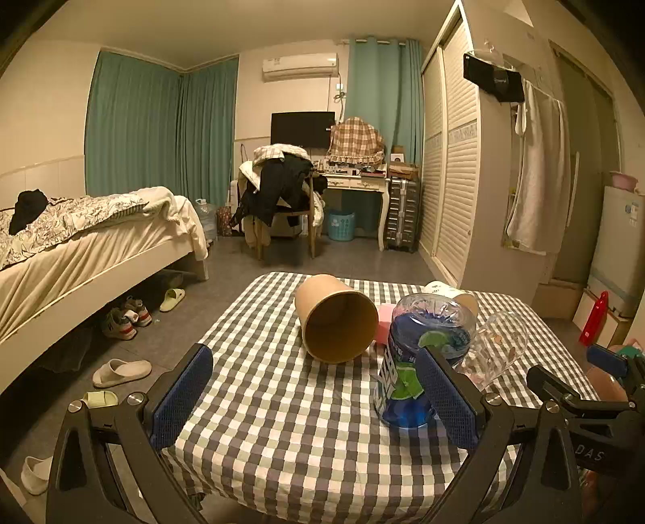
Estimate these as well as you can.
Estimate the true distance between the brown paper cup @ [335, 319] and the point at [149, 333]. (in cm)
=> It comes to 113.6 cm.
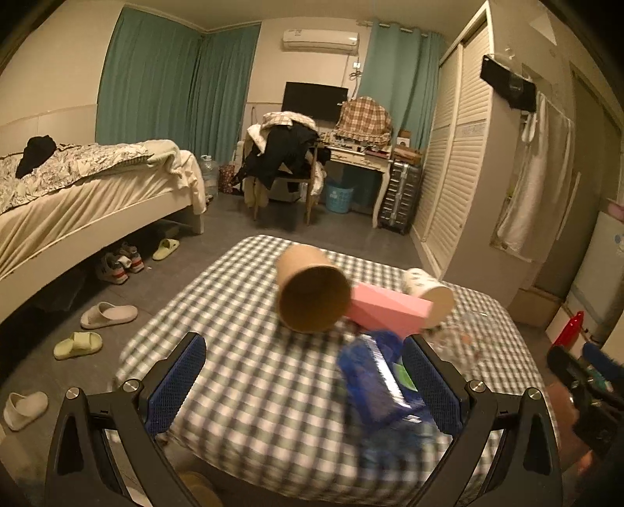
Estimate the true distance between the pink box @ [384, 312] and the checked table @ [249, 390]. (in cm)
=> It comes to 16.8 cm.
